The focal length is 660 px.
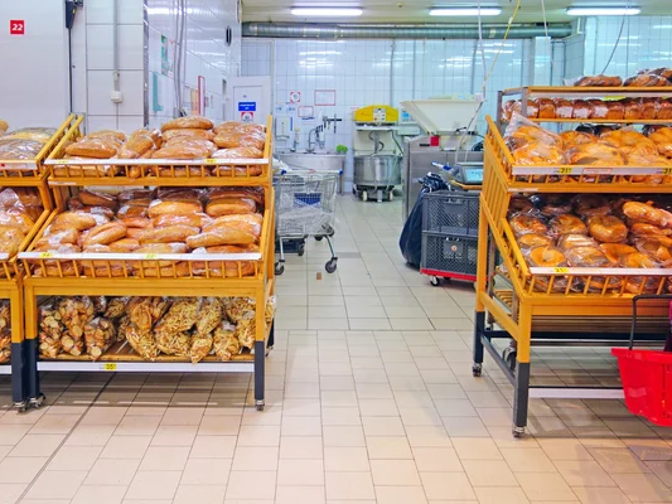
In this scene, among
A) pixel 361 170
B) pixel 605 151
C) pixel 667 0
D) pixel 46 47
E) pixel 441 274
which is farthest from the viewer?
pixel 361 170

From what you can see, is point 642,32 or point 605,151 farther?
point 642,32

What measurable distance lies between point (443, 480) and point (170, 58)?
14.0 ft

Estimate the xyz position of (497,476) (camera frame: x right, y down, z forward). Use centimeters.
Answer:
(68, 95, 281)

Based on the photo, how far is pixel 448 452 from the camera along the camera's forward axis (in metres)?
3.01

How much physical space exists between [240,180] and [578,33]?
10398mm

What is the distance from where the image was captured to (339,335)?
4.72 metres

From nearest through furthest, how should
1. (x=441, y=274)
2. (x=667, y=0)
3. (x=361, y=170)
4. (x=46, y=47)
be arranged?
(x=46, y=47)
(x=441, y=274)
(x=667, y=0)
(x=361, y=170)

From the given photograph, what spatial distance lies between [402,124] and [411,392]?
33.4 ft

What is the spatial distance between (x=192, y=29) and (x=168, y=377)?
3.90m

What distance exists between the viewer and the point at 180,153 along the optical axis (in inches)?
132

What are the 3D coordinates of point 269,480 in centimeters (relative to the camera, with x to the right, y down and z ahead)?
(-28, 95, 272)

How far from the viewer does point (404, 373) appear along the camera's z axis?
4001 mm

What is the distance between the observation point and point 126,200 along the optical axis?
12.2 feet

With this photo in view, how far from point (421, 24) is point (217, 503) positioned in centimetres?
1191

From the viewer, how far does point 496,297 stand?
392cm

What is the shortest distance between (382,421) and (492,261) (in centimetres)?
119

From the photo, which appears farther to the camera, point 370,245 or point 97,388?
point 370,245

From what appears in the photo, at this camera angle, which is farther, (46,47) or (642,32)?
(642,32)

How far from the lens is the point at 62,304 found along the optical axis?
11.2 feet

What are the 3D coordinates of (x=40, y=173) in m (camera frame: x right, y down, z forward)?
(-1.54, -0.41, 3.40)

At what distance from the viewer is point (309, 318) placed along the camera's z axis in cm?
514

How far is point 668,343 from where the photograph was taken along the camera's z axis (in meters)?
2.75
